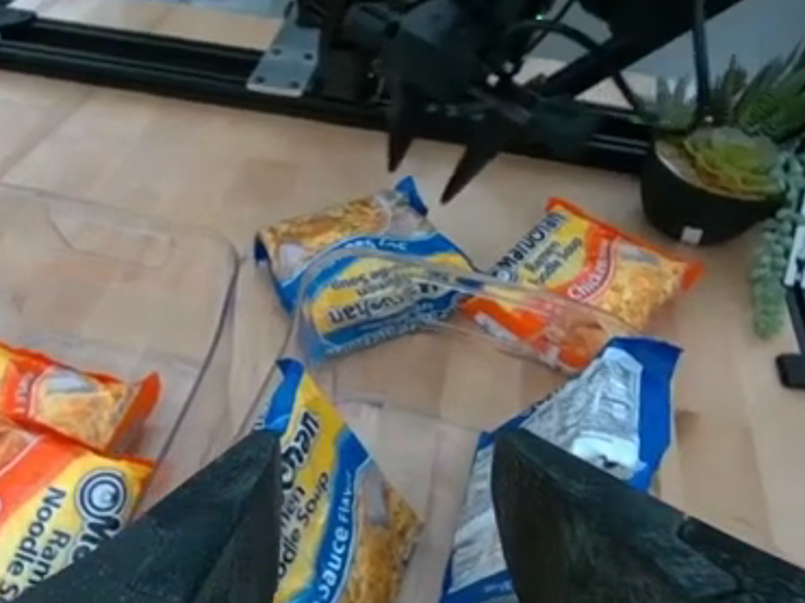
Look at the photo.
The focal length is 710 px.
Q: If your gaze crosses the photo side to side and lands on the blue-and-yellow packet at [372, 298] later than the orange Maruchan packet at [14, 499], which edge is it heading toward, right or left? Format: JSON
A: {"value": "right"}
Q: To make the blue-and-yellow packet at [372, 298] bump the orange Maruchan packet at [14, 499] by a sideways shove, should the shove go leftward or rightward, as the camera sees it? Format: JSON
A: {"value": "leftward"}
